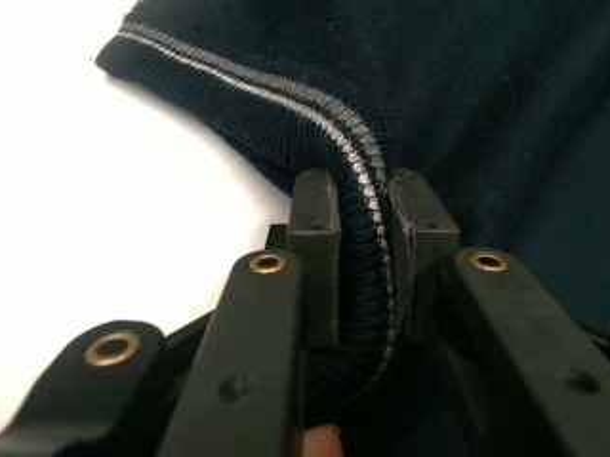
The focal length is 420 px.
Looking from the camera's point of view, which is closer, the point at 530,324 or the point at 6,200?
the point at 530,324

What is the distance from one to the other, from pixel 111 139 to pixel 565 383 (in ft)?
0.50

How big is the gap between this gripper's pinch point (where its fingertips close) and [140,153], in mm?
85

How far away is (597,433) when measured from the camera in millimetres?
44

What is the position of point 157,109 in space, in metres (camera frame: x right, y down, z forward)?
(-0.054, -0.044, 0.155)

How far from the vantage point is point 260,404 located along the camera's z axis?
0.05m

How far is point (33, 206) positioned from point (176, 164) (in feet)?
0.15

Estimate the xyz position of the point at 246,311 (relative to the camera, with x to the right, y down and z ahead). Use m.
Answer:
(-0.009, 0.013, 0.067)

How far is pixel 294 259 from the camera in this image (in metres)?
0.08

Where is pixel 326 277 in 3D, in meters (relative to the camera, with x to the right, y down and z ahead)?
(0.005, 0.010, 0.087)

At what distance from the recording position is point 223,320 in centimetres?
6.5

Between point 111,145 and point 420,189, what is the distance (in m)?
0.11

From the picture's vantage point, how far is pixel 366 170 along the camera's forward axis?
0.11 meters

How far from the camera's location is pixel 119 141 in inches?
5.97

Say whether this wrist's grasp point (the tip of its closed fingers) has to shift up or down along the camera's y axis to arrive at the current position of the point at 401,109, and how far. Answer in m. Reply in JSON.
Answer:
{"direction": "up", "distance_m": 0.039}

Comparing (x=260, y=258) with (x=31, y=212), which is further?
(x=31, y=212)

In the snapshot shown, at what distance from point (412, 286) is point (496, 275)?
2.0 centimetres

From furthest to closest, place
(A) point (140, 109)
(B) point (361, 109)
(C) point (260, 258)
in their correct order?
1. (A) point (140, 109)
2. (B) point (361, 109)
3. (C) point (260, 258)

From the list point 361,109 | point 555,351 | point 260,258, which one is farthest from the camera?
point 361,109

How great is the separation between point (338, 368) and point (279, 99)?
0.276 ft

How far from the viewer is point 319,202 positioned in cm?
9.6

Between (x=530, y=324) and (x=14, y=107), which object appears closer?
(x=530, y=324)

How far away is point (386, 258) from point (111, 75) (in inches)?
5.27

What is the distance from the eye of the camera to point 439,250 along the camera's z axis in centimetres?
8.6

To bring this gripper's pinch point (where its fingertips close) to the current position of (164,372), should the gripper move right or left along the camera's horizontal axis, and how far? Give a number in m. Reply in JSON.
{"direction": "left", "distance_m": 0.034}

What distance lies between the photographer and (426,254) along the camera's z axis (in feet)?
0.28

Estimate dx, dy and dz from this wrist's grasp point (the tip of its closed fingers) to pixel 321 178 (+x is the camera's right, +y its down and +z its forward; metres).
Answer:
(-0.008, -0.009, 0.004)
